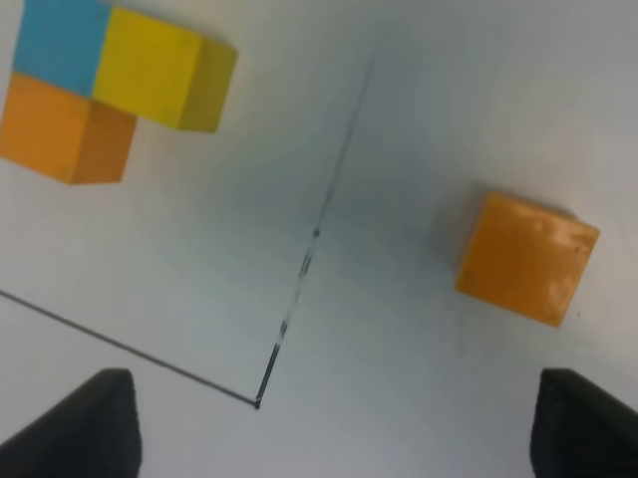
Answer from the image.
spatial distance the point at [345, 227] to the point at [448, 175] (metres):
0.054
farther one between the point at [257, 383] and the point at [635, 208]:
point at [257, 383]
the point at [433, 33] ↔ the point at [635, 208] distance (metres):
0.113
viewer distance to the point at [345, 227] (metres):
0.292
